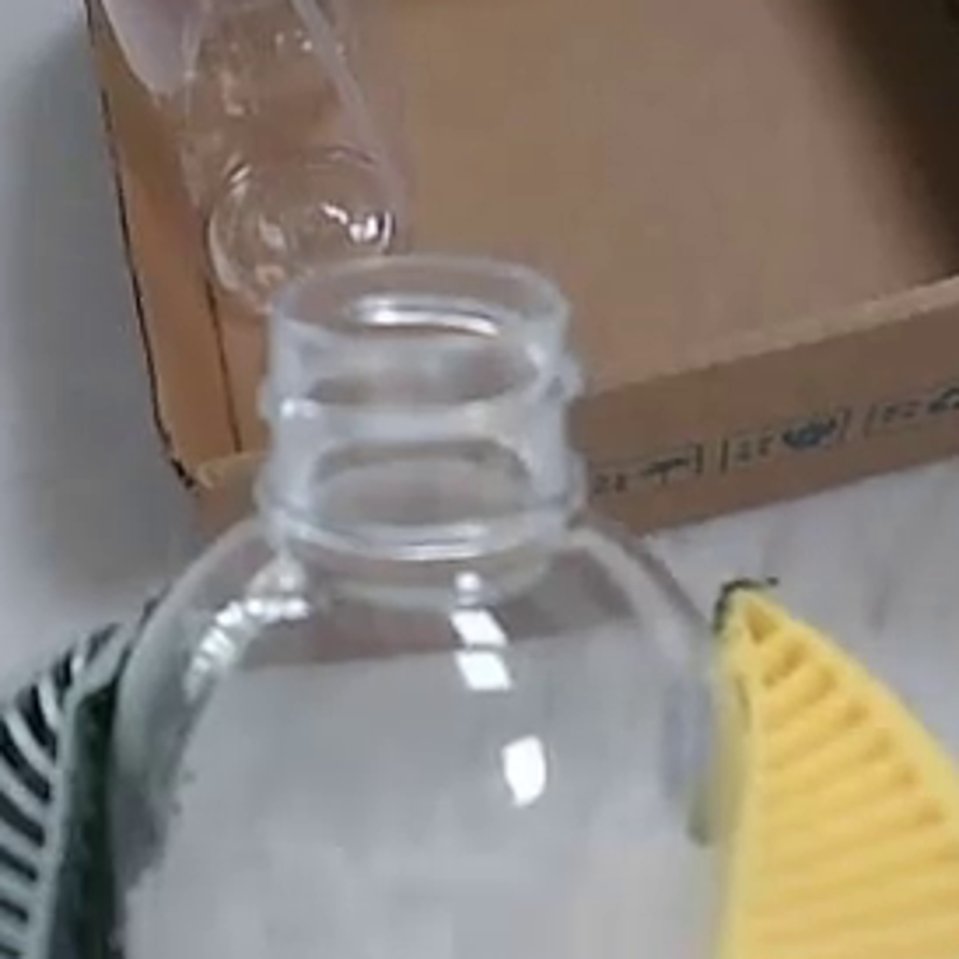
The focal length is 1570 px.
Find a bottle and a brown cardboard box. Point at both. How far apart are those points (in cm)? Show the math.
Bottle: at (411, 747), depth ≈ 10.1 cm
Brown cardboard box: at (782, 40), depth ≈ 30.0 cm
Offset in the image plane ≈ 11.6 cm
Depth offset = 30.0 - 10.1 = 19.9 cm
Straight-line distance = sqrt(offset in the image plane^2 + depth offset^2) = sqrt(11.6^2 + 19.9^2) = 23.0 cm
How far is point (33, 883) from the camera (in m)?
0.094
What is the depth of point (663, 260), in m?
0.279
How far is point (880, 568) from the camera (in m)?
0.246
